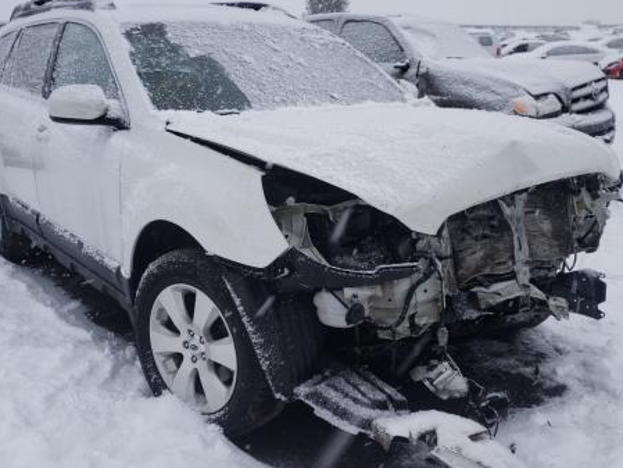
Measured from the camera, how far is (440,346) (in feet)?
8.77

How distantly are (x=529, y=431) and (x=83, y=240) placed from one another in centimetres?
251

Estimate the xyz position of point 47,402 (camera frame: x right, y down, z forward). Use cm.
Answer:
(-127, 81, 303)

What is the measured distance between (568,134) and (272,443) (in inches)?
79.8

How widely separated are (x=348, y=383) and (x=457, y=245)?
745 mm

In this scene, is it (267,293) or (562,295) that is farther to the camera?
(562,295)

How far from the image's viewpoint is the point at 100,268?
3.39 metres

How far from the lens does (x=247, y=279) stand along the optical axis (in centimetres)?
248

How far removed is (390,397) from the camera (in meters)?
2.48

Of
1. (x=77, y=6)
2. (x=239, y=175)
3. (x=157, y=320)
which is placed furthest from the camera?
(x=77, y=6)

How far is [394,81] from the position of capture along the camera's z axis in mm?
4089

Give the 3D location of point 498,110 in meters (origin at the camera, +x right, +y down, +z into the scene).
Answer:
(2.04, -1.35, 6.92)

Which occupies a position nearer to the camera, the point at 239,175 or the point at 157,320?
the point at 239,175

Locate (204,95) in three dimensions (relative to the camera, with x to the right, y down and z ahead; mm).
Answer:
(-530, -688, 3141)

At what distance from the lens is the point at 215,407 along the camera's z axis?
2724mm

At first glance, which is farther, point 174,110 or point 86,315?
point 86,315

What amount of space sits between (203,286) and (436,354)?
3.49 ft

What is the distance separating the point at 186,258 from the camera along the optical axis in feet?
8.80

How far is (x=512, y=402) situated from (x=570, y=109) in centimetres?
498

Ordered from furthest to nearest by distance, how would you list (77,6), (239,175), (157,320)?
(77,6), (157,320), (239,175)

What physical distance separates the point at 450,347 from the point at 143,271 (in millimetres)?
1727

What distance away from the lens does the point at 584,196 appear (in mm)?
2988

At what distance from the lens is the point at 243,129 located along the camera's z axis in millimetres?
2736
